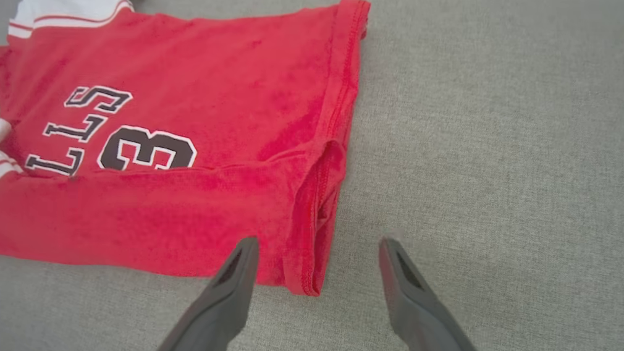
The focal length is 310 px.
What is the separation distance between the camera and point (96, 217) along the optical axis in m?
0.224

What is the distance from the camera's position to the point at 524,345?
0.560 ft

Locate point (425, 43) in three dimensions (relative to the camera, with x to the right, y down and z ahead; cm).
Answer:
(9.7, -11.1, 27.3)

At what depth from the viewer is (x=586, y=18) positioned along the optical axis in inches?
10.82

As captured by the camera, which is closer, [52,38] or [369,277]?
[369,277]

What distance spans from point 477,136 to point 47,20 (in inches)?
16.46

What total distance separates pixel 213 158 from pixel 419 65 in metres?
0.183

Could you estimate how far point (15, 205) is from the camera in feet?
0.768

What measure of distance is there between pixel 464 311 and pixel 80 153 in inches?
12.66

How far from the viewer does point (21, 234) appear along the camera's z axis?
229 mm

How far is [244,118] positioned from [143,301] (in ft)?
0.523

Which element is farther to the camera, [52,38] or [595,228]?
[52,38]

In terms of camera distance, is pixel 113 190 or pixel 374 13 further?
pixel 374 13

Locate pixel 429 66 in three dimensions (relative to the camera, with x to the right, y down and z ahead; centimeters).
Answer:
(9.6, -8.8, 26.0)

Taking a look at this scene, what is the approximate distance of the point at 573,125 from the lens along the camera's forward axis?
0.739 ft

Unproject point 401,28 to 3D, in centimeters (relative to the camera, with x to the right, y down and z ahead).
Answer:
(7.9, -12.8, 28.5)

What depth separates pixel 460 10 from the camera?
11.49 inches

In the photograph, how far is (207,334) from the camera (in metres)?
0.066

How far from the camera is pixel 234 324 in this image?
0.077m

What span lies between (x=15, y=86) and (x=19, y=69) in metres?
0.019

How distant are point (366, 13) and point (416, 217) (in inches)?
5.85
